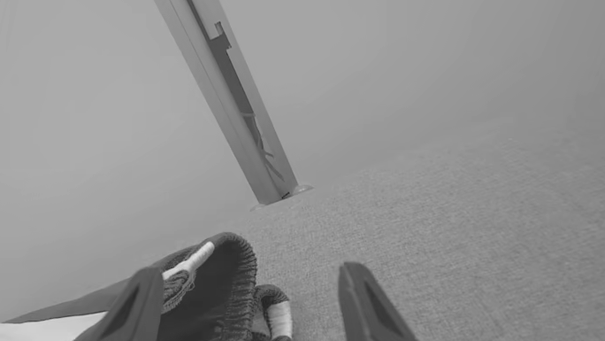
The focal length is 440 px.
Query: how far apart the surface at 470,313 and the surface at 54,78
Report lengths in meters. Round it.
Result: 0.62 m
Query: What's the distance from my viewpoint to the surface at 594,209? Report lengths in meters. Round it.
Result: 0.23 m
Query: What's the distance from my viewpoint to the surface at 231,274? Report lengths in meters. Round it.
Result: 0.21 m
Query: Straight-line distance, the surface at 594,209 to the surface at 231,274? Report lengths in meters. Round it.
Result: 0.18 m
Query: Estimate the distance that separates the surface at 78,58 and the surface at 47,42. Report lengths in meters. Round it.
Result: 0.04 m
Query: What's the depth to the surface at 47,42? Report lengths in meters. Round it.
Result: 0.58 m
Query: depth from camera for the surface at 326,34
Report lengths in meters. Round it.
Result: 0.60 m
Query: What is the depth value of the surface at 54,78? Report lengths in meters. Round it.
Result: 0.60 m
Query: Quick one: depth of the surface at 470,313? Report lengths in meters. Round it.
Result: 0.19 m
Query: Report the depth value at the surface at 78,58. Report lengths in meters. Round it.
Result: 0.59 m
